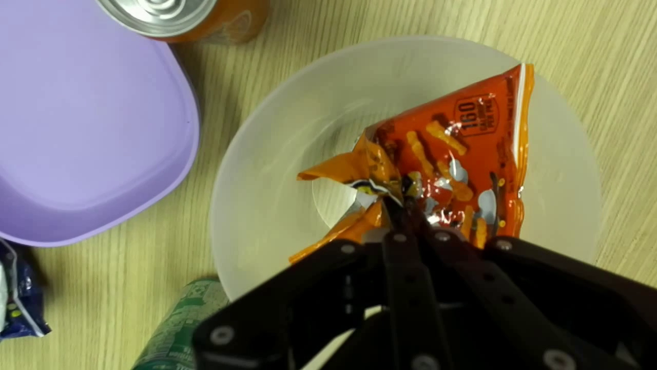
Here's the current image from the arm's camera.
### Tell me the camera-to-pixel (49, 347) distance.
Approximately 32.4 centimeters.

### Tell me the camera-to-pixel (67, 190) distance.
Approximately 27.6 centimeters.

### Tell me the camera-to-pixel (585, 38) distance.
Approximately 24.4 centimeters.

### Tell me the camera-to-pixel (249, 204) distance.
Approximately 21.4 centimeters.

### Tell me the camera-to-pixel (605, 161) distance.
Approximately 27.1 centimeters.

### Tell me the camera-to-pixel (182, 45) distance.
Approximately 24.6 centimeters.

